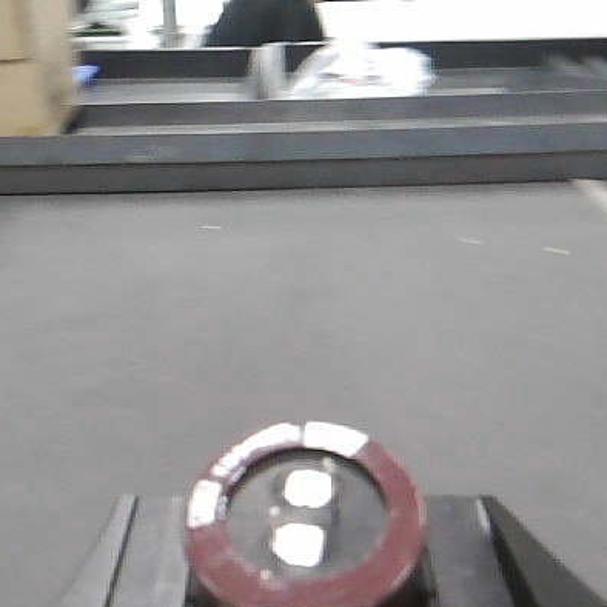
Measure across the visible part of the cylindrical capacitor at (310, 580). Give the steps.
Physical size ≈ 2.6 cm
Endpoints: (194, 580), (416, 580)
Apparent size = 416 - 194 = 222 px
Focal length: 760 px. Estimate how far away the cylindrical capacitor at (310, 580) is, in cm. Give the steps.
Depth = focal length * physical size / apparent size = 760 * 2.6 / 222 = 8.9 cm
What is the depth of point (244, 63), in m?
1.787
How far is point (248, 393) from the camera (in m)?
0.622
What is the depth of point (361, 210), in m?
0.922
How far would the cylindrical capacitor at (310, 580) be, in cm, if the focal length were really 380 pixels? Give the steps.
Depth = focal length * physical size / apparent size = 380 * 2.6 / 222 = 4.5 cm
